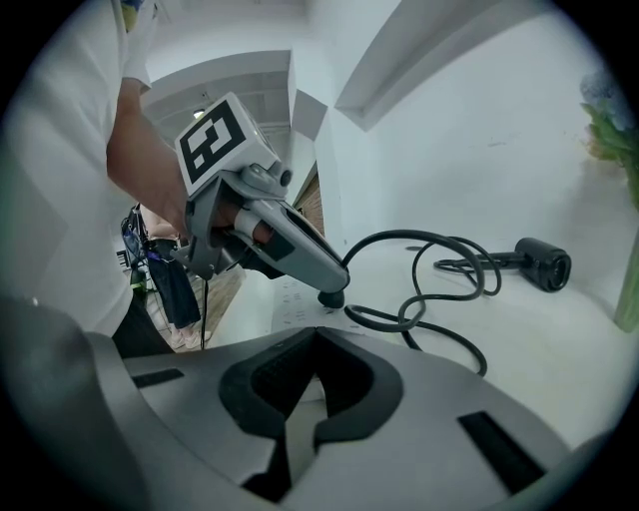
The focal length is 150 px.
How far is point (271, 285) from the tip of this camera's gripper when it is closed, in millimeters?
239

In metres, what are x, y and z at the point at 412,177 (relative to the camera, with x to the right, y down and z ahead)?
(0.365, -0.297, 0.501)

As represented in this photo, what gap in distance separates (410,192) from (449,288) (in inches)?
18.63

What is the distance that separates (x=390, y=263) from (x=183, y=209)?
1.316 ft

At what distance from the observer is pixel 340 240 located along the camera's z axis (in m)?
0.858

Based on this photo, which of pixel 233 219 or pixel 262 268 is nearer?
pixel 233 219

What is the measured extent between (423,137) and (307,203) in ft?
8.533

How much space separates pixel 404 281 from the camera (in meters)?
0.257

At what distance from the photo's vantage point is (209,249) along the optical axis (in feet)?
0.363

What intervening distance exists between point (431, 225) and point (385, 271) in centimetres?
32.1

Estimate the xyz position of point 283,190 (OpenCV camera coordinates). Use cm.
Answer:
(-4.0, -6.8, 15.4)

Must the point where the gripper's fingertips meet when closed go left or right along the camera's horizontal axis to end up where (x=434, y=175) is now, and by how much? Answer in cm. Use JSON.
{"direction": "right", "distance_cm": 39.5}

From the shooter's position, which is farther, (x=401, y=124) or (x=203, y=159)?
(x=401, y=124)

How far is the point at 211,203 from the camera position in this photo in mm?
88

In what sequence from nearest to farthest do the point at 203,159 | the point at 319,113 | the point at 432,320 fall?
1. the point at 203,159
2. the point at 432,320
3. the point at 319,113

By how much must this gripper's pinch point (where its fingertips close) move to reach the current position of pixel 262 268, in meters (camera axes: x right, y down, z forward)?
(-0.064, -0.033, 0.073)

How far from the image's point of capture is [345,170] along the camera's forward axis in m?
0.732

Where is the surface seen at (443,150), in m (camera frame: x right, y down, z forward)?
(0.393, -0.326, 0.341)

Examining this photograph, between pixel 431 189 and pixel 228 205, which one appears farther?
pixel 431 189

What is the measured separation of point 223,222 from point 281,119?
162.06 inches

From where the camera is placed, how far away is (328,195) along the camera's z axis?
94.3cm

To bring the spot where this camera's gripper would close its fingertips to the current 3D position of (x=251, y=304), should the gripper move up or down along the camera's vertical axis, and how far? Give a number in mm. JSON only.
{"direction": "down", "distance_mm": 41}

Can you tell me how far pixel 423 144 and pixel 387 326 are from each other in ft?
2.060

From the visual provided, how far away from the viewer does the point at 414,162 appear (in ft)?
1.547

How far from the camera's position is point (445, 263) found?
27.9 cm

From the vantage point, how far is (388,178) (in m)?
0.640

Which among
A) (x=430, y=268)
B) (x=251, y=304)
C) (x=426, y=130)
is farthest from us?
(x=426, y=130)
